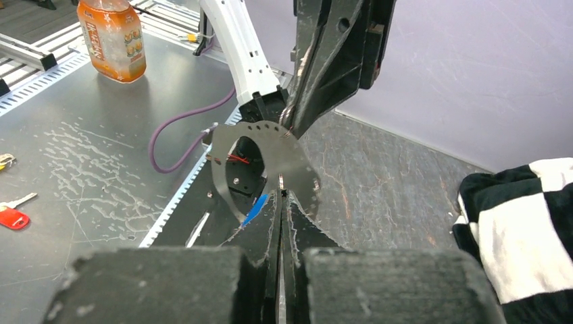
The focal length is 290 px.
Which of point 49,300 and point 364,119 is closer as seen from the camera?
point 49,300

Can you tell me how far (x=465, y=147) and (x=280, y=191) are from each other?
0.81 metres

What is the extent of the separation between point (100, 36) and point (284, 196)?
57.7cm

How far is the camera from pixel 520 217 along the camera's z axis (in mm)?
488

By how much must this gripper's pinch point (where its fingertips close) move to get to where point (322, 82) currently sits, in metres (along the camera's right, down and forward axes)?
(0.028, -0.074, 0.057)

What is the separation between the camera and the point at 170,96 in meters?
0.63

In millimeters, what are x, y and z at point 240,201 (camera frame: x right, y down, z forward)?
(-78, 67, 506)

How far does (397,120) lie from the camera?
0.79m

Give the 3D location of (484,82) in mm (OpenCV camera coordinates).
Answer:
(456, -183, 660)

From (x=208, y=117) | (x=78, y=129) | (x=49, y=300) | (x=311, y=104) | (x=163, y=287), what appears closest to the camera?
(x=163, y=287)

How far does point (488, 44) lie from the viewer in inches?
23.86

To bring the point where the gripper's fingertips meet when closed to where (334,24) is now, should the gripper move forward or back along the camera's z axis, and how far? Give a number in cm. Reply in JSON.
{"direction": "forward", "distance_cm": 4.2}

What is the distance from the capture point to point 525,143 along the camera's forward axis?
72.9 centimetres

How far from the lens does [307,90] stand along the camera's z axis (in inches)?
7.81

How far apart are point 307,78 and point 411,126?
679 millimetres

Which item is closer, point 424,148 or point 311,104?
point 311,104

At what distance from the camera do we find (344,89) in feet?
0.78

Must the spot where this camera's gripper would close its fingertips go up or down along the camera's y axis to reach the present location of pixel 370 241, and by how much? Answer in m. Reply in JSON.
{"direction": "down", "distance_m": 0.124}

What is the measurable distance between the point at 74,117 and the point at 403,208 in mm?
652

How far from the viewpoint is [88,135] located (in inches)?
20.29

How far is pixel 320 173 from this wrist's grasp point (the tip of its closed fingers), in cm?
44.9

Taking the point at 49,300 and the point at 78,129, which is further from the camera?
the point at 78,129

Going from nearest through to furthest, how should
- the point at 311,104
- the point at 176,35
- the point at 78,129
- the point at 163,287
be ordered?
1. the point at 163,287
2. the point at 311,104
3. the point at 78,129
4. the point at 176,35

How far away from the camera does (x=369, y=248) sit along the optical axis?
51.0 centimetres

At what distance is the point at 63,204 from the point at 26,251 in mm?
74

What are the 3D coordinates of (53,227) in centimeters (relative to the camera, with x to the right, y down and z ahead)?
(-32.5, 9.1, 40.7)

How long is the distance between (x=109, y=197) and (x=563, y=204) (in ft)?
2.31
